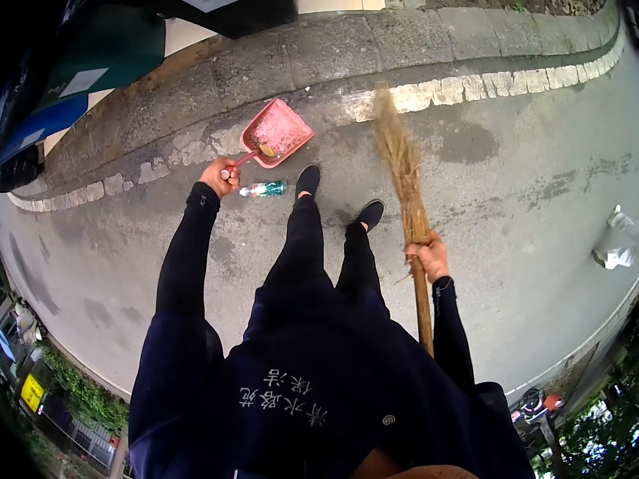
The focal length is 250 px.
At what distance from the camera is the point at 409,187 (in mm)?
720

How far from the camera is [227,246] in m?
1.402

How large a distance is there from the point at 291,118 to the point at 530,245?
1821 millimetres

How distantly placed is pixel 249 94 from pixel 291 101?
0.211m

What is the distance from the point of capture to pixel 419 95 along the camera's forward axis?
0.962 meters

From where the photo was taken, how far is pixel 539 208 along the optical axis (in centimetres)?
117.7

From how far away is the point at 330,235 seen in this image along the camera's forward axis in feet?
4.315

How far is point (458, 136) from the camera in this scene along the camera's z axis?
103.4 cm

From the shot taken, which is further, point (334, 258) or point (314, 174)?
point (334, 258)

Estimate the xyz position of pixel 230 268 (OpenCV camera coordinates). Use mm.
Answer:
(-570, 180, 1476)

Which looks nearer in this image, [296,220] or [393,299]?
[296,220]

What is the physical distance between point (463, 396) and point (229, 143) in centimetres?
131.4

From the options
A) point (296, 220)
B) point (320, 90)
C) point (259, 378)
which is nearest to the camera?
point (259, 378)

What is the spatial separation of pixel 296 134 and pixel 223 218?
2.059 ft

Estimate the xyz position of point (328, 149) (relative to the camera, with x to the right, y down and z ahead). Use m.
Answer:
(0.034, -0.432, 1.119)

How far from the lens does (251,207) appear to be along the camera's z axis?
1282mm

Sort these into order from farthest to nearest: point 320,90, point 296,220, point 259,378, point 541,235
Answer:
1. point 541,235
2. point 320,90
3. point 296,220
4. point 259,378

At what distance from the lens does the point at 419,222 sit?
1.931ft

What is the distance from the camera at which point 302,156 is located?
3.764 feet

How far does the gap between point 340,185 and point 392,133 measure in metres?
0.382

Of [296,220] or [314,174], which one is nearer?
[296,220]

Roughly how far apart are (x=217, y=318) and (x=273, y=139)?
1.427m

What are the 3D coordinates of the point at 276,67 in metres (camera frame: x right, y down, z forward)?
(-0.216, -0.787, 0.913)
